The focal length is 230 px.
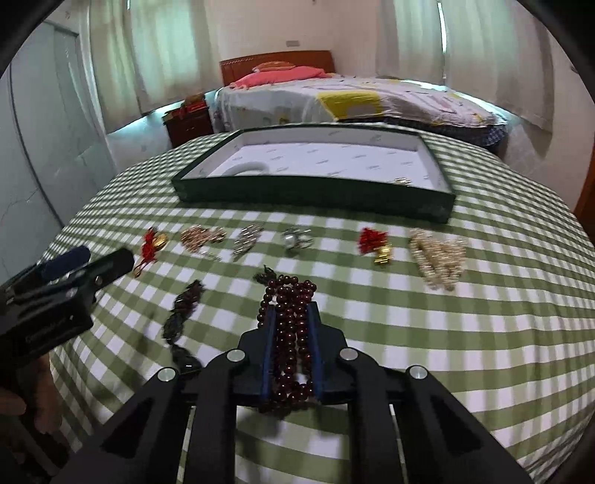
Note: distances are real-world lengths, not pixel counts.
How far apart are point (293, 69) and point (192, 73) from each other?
3.411 ft

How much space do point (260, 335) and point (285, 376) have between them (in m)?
0.03

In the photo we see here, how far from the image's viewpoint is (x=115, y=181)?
46.4cm

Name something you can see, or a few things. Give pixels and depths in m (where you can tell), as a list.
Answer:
- green tray (316, 192): 0.212 m
- white bangle (248, 167)
- dark red bead bracelet (288, 298)
- dark bead string (182, 317)

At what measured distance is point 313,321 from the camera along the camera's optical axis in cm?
10.2

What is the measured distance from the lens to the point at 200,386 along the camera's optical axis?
60mm

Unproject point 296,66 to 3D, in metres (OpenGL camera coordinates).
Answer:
(0.070, 2.225, -1.989)

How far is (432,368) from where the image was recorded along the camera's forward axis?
10.4 centimetres

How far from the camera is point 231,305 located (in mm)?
157

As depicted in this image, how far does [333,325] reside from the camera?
0.14 metres

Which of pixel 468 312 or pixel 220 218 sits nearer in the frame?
pixel 468 312

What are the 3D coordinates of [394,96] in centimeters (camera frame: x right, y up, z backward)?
(34.1, 52.0, -55.5)

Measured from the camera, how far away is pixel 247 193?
0.783ft

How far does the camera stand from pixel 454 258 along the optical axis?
5.81 inches

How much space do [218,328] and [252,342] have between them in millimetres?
66

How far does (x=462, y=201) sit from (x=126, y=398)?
379 millimetres

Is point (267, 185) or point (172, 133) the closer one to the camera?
point (267, 185)

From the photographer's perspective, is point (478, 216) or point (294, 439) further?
point (478, 216)
